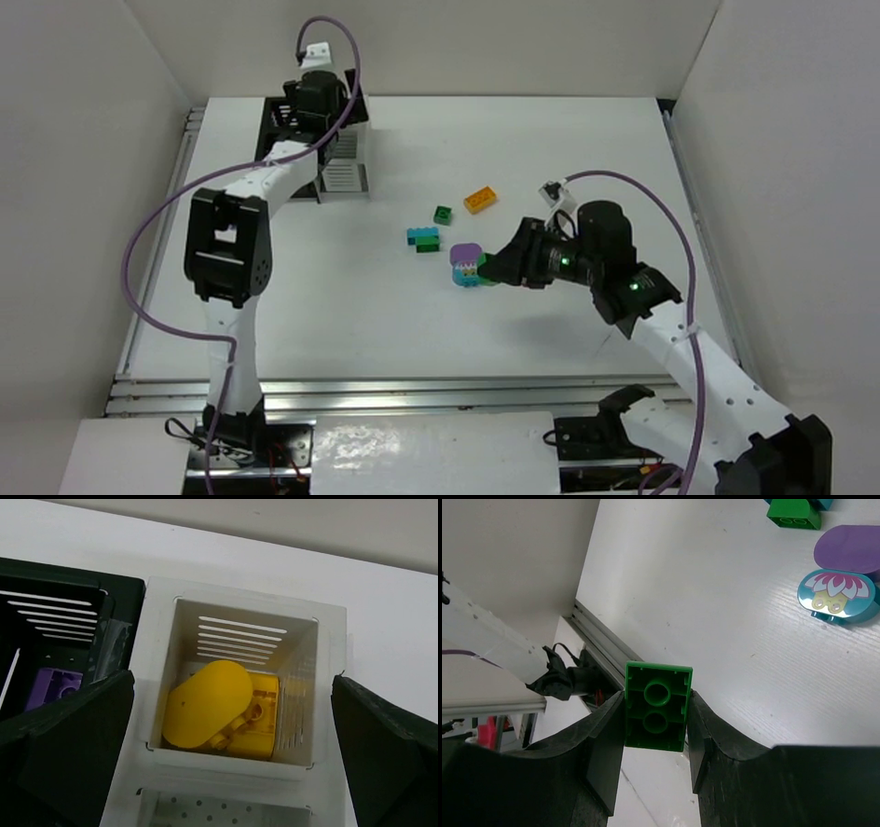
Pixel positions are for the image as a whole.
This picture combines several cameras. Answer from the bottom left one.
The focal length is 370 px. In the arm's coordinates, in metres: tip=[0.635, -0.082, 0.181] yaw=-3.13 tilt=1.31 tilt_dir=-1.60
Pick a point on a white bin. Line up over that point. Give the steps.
White bin: at (243, 639)
Going straight down, the gripper lands at: (215, 721)
Offset right in the image ≈ 0.015 m
Offset up in the image ≈ 0.048 m
Image right, in the arm's axes = (cos(yaw), sin(yaw)) = (cos(-3.13), sin(-3.13)) = (-1.000, -0.012)
Image up, in the arm's axes = (-sin(yaw), cos(yaw)) = (0.012, -1.000)
Move = offset right · image right + offset up · image up = 0.015 · (-1.000, -0.012) + 0.048 · (0.012, -1.000) = (-0.014, -0.048) m
Goal = tip + move = (0.635, -0.082) + (-0.014, -0.048) = (0.621, -0.130) m
Length of the move = √((-0.014)² + (-0.048)²) = 0.050 m
Lined up to begin with (within 0.02 m)? 0.050 ≥ 0.02, so no
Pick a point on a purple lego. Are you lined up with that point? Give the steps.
Purple lego: at (54, 690)
Going straight down, the gripper lands at: (215, 721)
Offset right in the image ≈ -0.108 m
Offset up in the image ≈ 0.023 m
Image right, in the arm's axes = (cos(yaw), sin(yaw)) = (cos(-3.13), sin(-3.13)) = (-1.000, -0.012)
Image up, in the arm's axes = (-sin(yaw), cos(yaw)) = (0.012, -1.000)
Move = offset right · image right + offset up · image up = -0.108 · (-1.000, -0.012) + 0.023 · (0.012, -1.000) = (0.108, -0.022) m
Goal = tip + move = (0.635, -0.082) + (0.108, -0.022) = (0.743, -0.104) m
Length of the move = √(0.108² + (-0.022)²) = 0.110 m
Lined up (within 0.02 m)? 0.110 ≥ 0.02, so no
